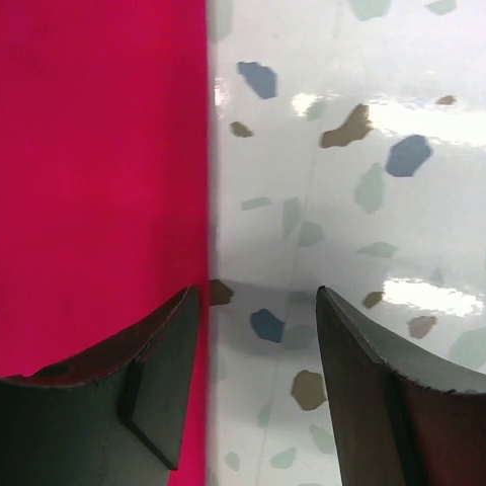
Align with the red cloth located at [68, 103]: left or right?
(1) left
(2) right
(1) left
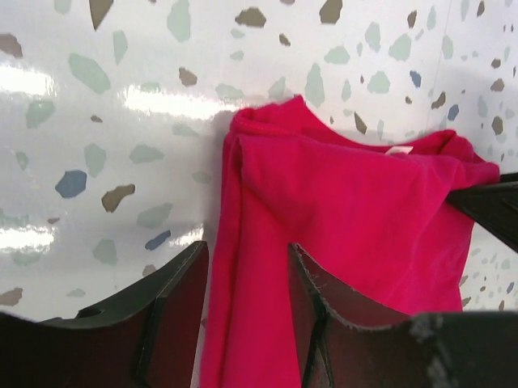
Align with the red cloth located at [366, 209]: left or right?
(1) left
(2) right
(2) right
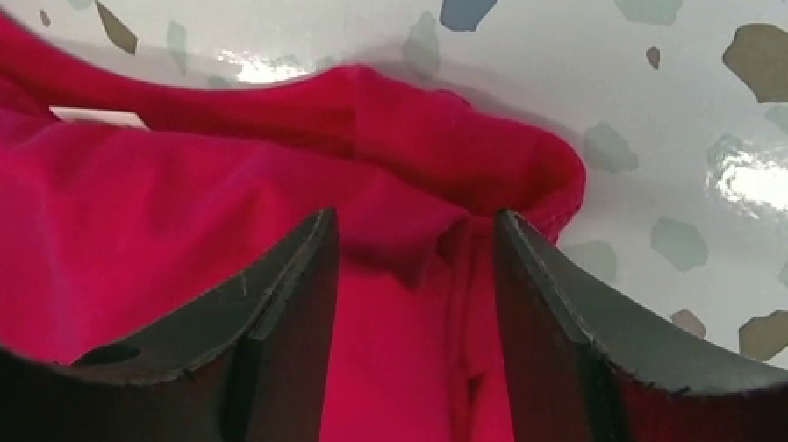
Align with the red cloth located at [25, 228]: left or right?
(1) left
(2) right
(1) left
